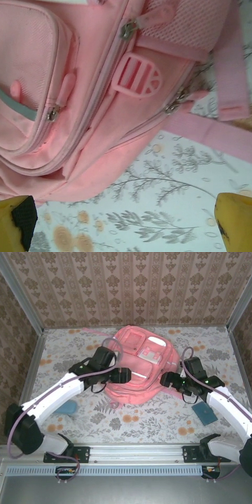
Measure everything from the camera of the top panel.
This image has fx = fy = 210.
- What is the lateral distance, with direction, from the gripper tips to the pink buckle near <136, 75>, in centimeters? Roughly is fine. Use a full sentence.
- The left/right gap between the gripper fingers and the pink buckle near <136, 75> measures 1cm right.
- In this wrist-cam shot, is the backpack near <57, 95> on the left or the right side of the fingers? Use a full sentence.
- The lateral correction needed for the backpack near <57, 95> is to the left.
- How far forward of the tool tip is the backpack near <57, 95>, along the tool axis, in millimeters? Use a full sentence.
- The approach depth from the fingertips to the backpack near <57, 95> is about 103mm.
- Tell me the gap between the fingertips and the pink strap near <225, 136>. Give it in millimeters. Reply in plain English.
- Straight-line range from the fingertips to the pink strap near <225, 136>: 141mm.
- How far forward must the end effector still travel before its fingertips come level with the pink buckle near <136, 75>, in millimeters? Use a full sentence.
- Ignoring sideways offset, the pink buckle near <136, 75> is ahead of the fingertips along the tool axis by 100mm.
